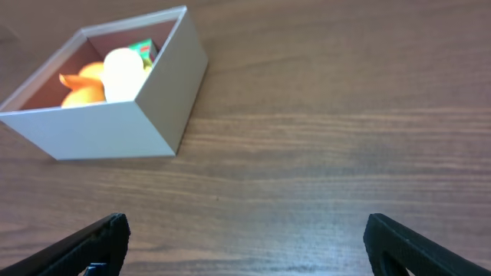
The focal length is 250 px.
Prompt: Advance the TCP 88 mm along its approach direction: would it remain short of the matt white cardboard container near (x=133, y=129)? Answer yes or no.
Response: Yes.

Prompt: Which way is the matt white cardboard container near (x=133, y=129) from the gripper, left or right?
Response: To bring the tool in line with the matt white cardboard container near (x=133, y=129), nudge it left.

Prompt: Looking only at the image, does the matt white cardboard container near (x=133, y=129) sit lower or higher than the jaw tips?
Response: In the image, the matt white cardboard container near (x=133, y=129) appears higher than the jaw tips.

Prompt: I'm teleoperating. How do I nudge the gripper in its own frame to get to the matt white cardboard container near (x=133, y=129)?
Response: Using the gripper's own axes, the move from the fingertips to the matt white cardboard container near (x=133, y=129) is 117 mm to the left, 30 mm down and 169 mm forward.

